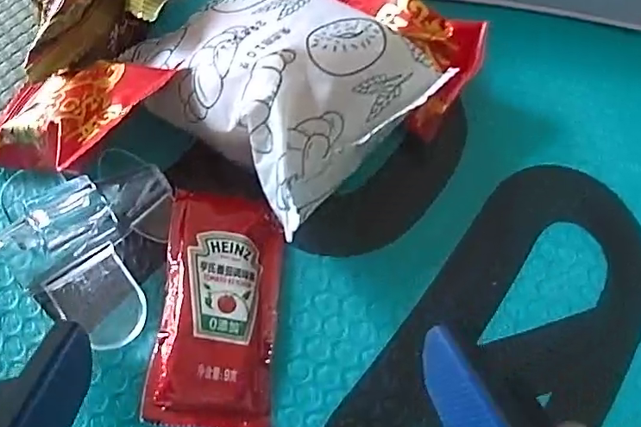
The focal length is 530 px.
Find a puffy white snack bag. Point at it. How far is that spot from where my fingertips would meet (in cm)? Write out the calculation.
Where the fingertips would meet: at (261, 330), depth ≈ 12.9 cm
Puffy white snack bag: at (292, 84), depth ≈ 15.3 cm
Forward = object depth - fingertip depth = 15.3 - 12.9 = 2.4 cm
Right of the fingertips ≈ 0.9 cm
Down from the fingertips ≈ -6.6 cm
Distance = sqrt(forward^2 + right^2 + down^2) = sqrt(2.4^2 + 0.9^2 + (-6.6)^2) = 7.1 cm
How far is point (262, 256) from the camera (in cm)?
16.2
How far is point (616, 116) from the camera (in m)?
0.200
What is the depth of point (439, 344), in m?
0.104
